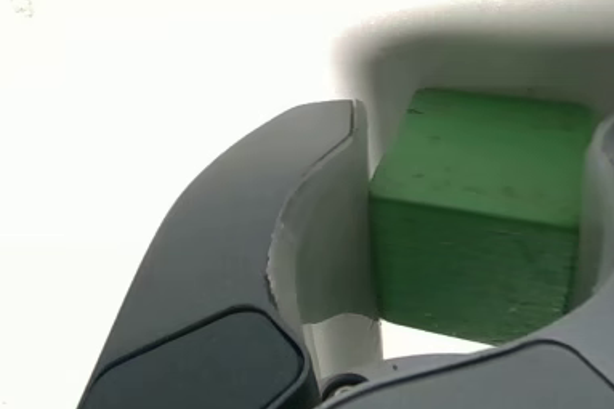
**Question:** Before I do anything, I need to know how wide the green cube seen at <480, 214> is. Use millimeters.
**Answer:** 36 millimetres

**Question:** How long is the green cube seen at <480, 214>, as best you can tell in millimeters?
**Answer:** 53 millimetres

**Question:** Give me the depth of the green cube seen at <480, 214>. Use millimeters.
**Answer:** 108 millimetres

